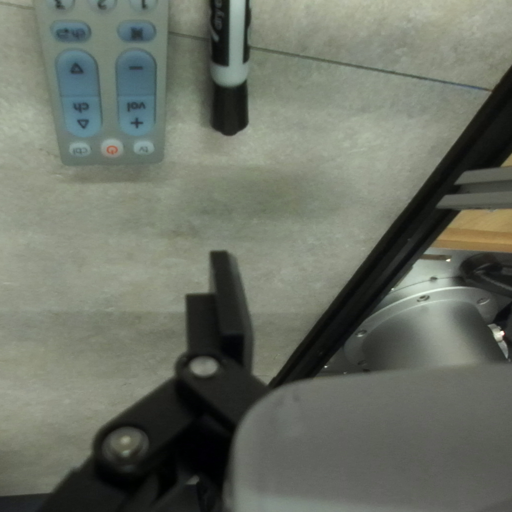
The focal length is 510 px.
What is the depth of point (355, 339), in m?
0.422
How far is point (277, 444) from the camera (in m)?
0.072
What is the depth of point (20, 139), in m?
0.242
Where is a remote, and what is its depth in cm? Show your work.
Location: (103, 36)
Endpoints: (48, 82), (165, 82)
Span in the image = 165 - 48 = 117 px
True span ~ 4.6 cm
Distance from the camera = focal length * true span / span in the image = 510 * 4.6 / 117 = 20.1 cm
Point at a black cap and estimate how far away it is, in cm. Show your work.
Location: (230, 96)
Endpoints: (228, 88), (230, 135)
Span in the image = sqrt((230 - 228)**2 + (135 - 88)**2) = 47 px
True span ~ 2.2 cm
Distance from the camera = focal length * true span / span in the image = 510 * 2.2 / 47 = 23.9 cm
